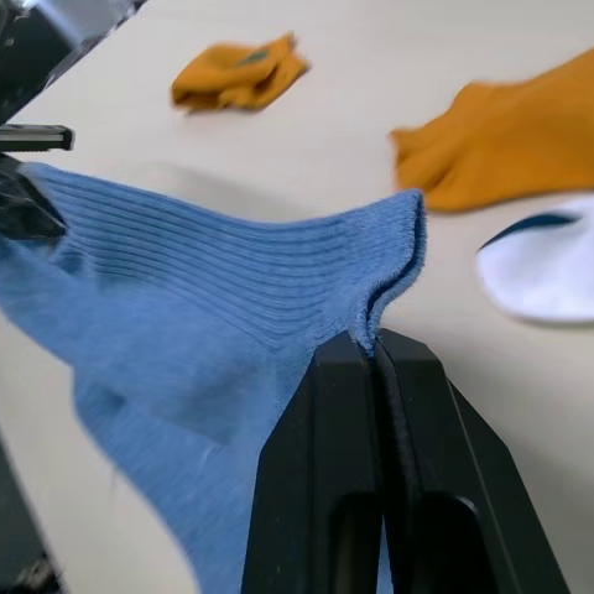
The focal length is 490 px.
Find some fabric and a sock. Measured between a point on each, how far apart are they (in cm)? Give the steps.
Fabric: pixel (233, 74), depth ~ 40.9 cm
Sock: pixel (582, 260), depth ~ 20.4 cm
Difference in the image plane ~ 25.3 cm
Depth difference = 40.9 - 20.4 = 20.5 cm
Total distance = sqrt(difference in the image plane**2 + depth difference**2) = sqrt(25.3**2 + 20.5**2) = 32.6 cm
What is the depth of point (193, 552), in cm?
18.6
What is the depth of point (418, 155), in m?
0.281
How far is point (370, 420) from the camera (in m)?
0.066
